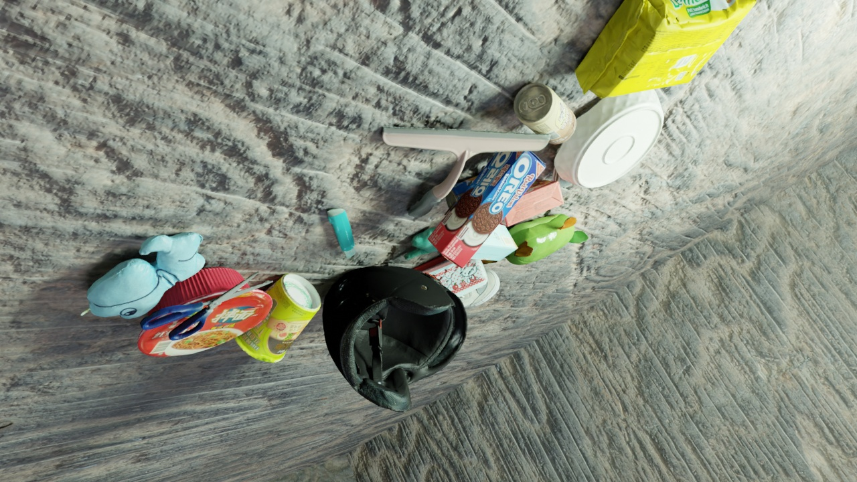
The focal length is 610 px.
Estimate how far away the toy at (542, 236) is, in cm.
132.9
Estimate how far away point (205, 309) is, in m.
0.801
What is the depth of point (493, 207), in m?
0.921
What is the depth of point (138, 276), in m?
0.745
